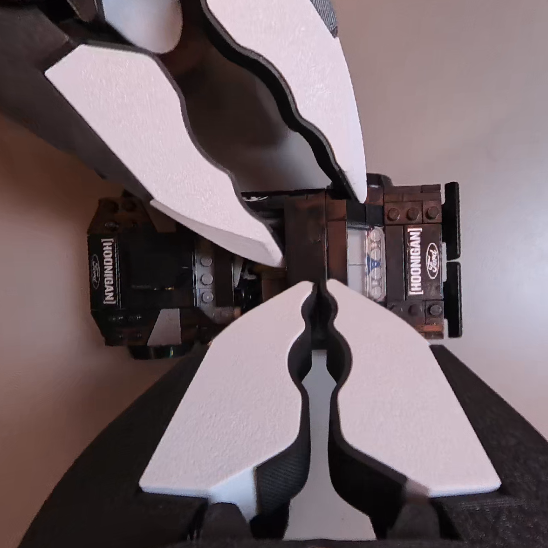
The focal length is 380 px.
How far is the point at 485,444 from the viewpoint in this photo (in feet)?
0.207

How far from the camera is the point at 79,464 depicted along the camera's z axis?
70 millimetres

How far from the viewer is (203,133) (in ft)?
0.662

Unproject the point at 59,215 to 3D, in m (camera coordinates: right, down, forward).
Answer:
(-0.108, -0.028, 0.214)

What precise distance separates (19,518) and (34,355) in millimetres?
88

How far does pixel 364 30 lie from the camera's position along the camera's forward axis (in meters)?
0.189

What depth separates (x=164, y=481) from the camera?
0.064 m

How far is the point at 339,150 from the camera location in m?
0.137

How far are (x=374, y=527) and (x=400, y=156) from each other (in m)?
0.182

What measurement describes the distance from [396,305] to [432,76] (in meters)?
0.114

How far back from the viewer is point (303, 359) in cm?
9.9

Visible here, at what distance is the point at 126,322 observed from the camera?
172mm

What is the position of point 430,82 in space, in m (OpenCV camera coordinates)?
(0.077, -0.091, 0.182)

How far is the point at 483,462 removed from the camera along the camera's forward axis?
6.0 centimetres

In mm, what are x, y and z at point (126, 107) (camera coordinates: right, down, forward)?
(-41, -47, 121)
